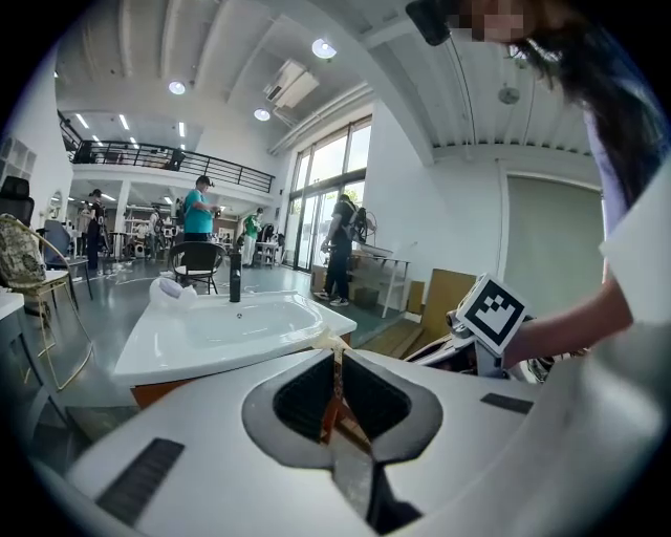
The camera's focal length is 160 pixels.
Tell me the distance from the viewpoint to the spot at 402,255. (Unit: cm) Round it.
approx. 204cm
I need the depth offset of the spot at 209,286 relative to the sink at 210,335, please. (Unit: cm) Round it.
approx. 111cm
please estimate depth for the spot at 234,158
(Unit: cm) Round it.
approx. 429cm
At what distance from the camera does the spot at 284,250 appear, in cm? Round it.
approx. 515cm
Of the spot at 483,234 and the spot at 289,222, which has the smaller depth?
the spot at 483,234
